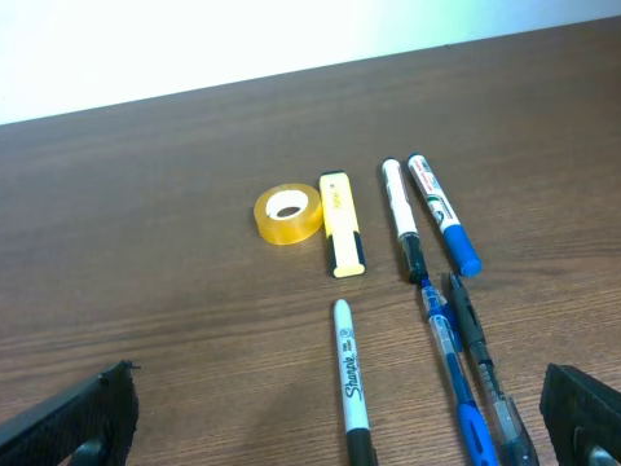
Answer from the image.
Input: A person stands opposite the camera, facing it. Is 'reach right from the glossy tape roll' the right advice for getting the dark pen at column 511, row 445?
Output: no
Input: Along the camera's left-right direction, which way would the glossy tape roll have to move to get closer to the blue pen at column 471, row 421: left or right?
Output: right
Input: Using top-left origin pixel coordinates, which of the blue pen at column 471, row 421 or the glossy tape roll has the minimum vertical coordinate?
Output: the glossy tape roll
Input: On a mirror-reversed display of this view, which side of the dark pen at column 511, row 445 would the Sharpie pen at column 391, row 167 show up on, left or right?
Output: right
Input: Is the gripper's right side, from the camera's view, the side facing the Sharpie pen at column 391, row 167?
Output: yes
